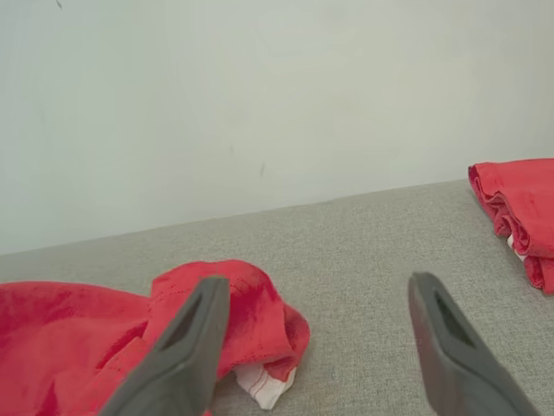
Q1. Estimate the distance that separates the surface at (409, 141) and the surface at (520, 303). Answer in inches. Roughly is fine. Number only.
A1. 15

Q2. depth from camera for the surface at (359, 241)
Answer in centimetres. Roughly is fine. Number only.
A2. 36

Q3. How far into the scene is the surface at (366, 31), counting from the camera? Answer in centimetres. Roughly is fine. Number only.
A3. 57

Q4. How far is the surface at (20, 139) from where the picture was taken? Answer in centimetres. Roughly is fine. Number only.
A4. 68

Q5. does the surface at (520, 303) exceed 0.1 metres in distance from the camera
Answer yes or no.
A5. yes

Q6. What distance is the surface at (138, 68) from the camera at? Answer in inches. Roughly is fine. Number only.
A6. 25

